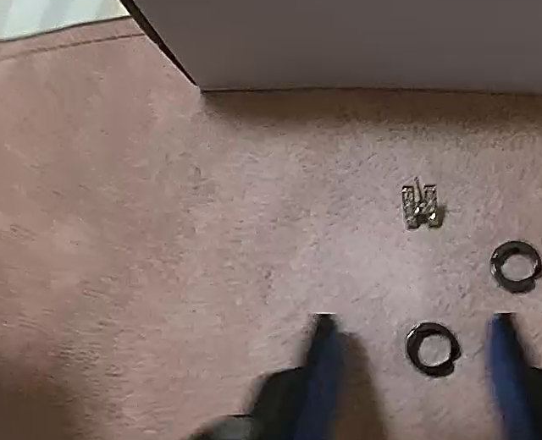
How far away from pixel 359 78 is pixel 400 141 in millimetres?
23

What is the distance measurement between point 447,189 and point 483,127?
0.022 m

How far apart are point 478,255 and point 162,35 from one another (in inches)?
4.28

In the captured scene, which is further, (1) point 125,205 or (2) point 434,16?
(1) point 125,205

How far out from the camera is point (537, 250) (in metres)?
0.120

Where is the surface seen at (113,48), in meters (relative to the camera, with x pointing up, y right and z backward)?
(0.067, -0.067, -0.198)

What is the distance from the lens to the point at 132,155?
6.87 inches

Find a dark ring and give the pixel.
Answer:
(432, 348)

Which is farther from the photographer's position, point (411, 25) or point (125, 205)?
point (125, 205)

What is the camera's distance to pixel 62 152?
18.7cm

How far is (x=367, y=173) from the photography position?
144 millimetres

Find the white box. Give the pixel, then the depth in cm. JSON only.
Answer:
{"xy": [468, 3], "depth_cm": 10.7}

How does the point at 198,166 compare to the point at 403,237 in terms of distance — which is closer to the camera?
the point at 403,237

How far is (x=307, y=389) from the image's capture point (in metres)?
0.090

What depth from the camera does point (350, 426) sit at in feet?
0.406

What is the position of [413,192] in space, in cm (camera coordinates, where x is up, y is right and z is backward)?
(0.7, 3.9, -13.8)

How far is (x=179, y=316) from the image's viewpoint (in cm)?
14.9

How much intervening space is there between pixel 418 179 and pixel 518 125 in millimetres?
33

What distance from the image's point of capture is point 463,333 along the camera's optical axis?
122mm
